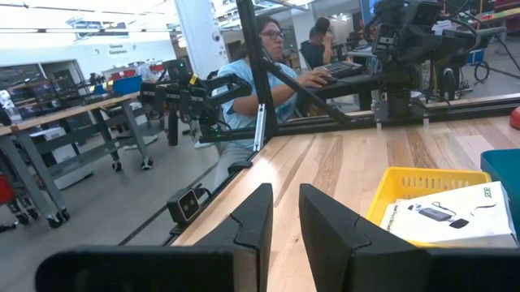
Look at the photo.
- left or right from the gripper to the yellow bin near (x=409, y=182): right
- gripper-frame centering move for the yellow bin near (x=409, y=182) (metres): right by 0.189; down by 0.112
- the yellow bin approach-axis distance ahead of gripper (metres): 0.221
